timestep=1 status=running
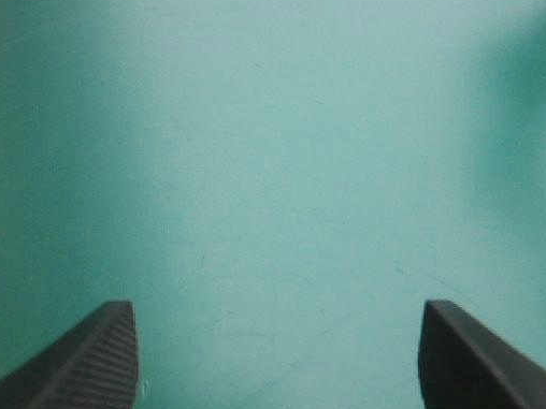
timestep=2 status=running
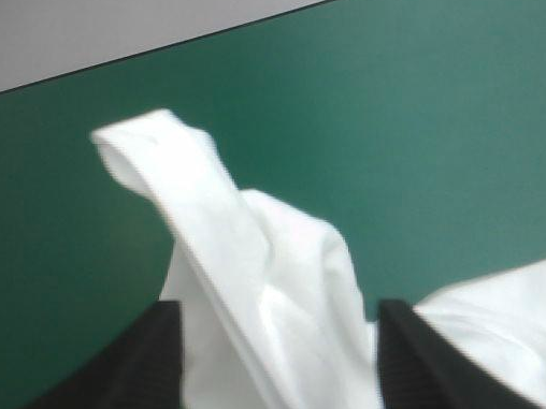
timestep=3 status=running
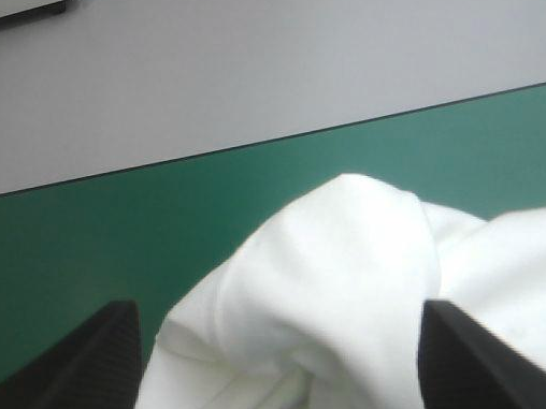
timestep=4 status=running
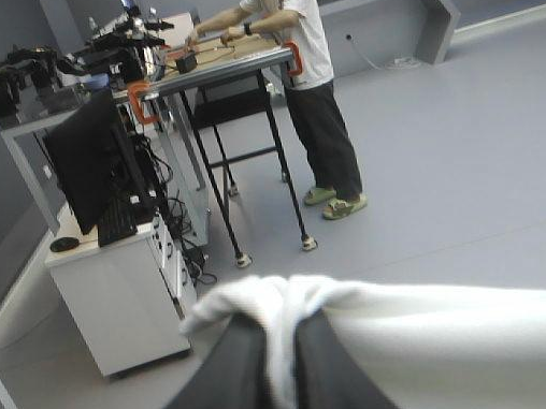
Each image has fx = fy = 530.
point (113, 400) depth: 231.5 centimeters
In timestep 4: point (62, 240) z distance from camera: 229.3 centimeters
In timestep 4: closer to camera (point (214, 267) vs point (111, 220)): point (111, 220)
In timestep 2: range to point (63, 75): 33.3 centimeters
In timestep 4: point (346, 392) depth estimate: 8.0 centimeters
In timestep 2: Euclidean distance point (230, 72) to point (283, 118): 4.6 centimeters
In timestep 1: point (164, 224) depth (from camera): 29.7 centimeters
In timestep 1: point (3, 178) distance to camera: 29.2 centimeters
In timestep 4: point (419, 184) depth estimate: 334.4 centimeters
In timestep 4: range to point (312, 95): 289.4 centimeters
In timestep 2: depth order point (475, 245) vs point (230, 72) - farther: point (230, 72)
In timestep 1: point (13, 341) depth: 26.3 centimeters
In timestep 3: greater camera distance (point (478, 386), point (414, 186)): point (414, 186)
